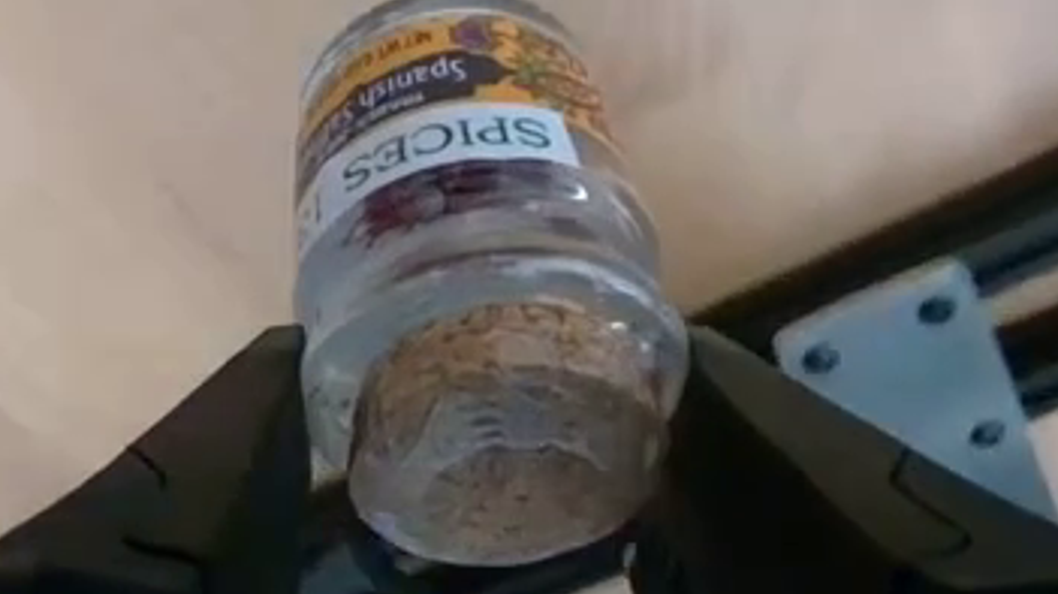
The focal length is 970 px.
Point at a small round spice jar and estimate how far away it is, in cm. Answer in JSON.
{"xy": [498, 354], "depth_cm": 8.2}
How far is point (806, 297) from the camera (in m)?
0.255
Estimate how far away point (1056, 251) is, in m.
0.241
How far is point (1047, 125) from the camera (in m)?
0.239
